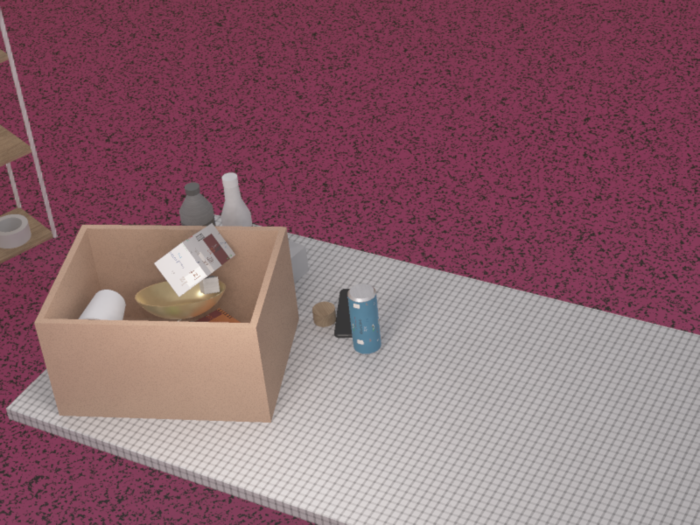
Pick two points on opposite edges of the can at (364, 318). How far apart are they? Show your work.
Physical span ≈ 5.0 cm
Edges: (351, 320), (378, 317)
Span in the image = √((378 − 351)² + (320 − 317)²) = 27 px
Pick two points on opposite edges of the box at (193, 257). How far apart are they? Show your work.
Physical span ≈ 7.2 cm
Edges: (182, 242), (207, 275)
Span in the image = √((207 − 182)² + (275 − 242)²) = 41 px
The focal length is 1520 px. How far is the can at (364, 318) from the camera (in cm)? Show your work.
Distance = focal length × physical span ÷ span in the image = 1520 × 5.0 ÷ 27 = 281.5 cm
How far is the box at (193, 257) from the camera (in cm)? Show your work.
Distance = focal length × physical span ÷ span in the image = 1520 × 7.2 ÷ 41 = 266.9 cm
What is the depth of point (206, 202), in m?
3.072
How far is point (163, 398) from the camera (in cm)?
274.0
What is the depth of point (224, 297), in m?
2.952
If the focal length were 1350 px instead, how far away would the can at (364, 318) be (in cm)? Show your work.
Distance = focal length × physical span ÷ span in the image = 1350 × 5.0 ÷ 27 = 250.0 cm
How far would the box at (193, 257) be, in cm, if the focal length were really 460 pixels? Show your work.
Distance = focal length × physical span ÷ span in the image = 460 × 7.2 ÷ 41 = 80.8 cm
